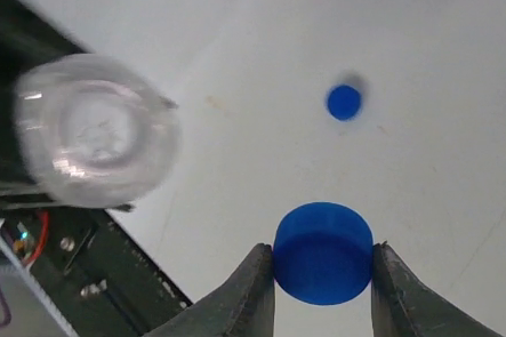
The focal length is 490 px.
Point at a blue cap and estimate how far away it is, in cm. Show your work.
Position in the image: (323, 235)
Opposite edges: (323, 202), (323, 304)
Size in pixels = 304 - 202 = 102 px
Actual size: about 2.9 cm
Distance = focal length * actual size / size in pixels = 490 * 2.9 / 102 = 13.9 cm
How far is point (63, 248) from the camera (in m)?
0.534
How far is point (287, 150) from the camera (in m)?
0.453
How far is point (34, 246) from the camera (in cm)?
55.0
